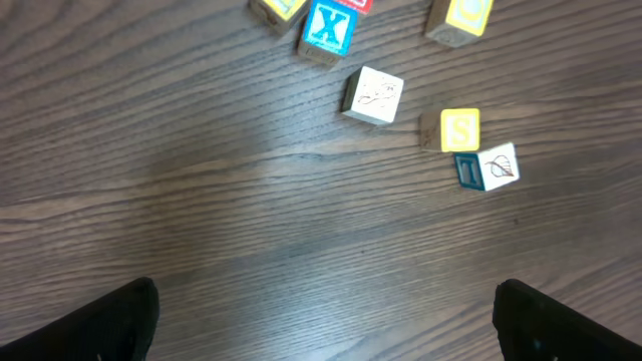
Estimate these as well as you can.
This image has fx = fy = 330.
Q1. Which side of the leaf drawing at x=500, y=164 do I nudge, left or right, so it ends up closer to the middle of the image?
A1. Right.

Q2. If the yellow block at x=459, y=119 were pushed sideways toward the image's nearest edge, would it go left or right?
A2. Right.

